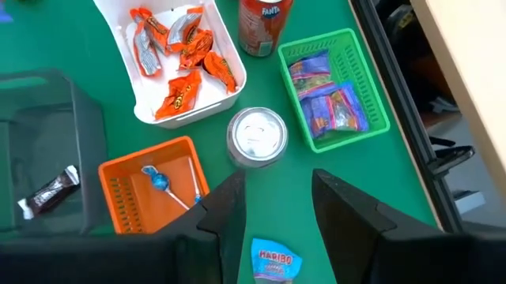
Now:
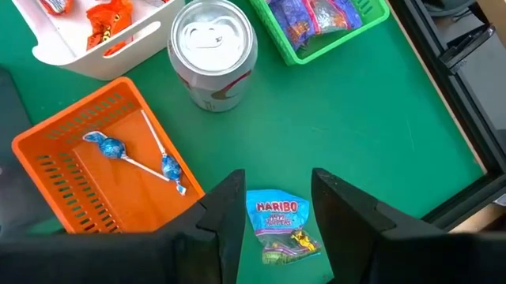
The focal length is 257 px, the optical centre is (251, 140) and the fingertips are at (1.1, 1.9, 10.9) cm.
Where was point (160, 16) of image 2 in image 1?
[223, 101]
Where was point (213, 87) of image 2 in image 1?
[251, 165]
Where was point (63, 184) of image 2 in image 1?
[121, 203]
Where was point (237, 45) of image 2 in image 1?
[274, 142]
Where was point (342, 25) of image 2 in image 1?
[353, 127]
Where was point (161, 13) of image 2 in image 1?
[225, 100]
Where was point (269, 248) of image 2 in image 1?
out of view
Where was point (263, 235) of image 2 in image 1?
[260, 278]
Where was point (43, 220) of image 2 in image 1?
[98, 226]
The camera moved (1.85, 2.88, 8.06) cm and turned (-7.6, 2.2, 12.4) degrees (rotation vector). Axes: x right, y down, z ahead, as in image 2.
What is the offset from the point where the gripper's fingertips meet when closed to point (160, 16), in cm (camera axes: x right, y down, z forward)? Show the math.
In image 1: (223, 101)
Lens distortion: small
Corrected for the turn = (223, 101) rotated by (7.6, -2.2, -12.4) degrees = (200, 73)
Disparity in y = 73 − 16 = 57 px
Pixels from centre = 73 − 140 = -67 px
Depth = (focal length × move down − pixels from centre × move ahead) ÷ disparity = (257 × 2.88 − (-67) × 8.06) ÷ 57 = (740.16 − (-540.02)) ÷ 57 = 1280.18 ÷ 57 = 22.5 cm
Right of the camera ≈ -8.1 cm
Down from the camera ≈ -11.1 cm
Offset = (right, down, depth) − fingertips = (-8.1, -11.1, 22.5) − (1.1, 1.9, 10.9) = (-9.2, -13.0, 11.6) cm
Between the fingers? no
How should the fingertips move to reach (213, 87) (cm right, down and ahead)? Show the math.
In image 1: (251, 165)
Lens distortion: small
Corrected for the turn = (251, 165) rotated by (7.6, -2.2, -12.4) degrees = (243, 132)
Disparity in y = 132 − 87 = 45 px
Pixels from centre = 132 − 140 = -8 px
Depth = (focal length × move down − pixels from centre × move ahead) ÷ disparity = (257 × 2.88 − (-8) × 8.06) ÷ 45 = (740.16 − (-64.48)) ÷ 45 = 804.64 ÷ 45 = 17.9 cm
Right of the camera = (x − centre x) × depth ÷ focal length = (213 − 251) × 17.9 ÷ 257 = -2.6 cm
Down from the camera = (y − centre y) × depth ÷ focal length = (87 − 140) × 17.9 ÷ 257 = -3.7 cm
Offset = (right, down, depth) − fingertips = (-2.6, -3.7, 17.9) − (1.1, 1.9, 10.9) = (-3.7, -5.6, 7.0) cm
Between the fingers? no
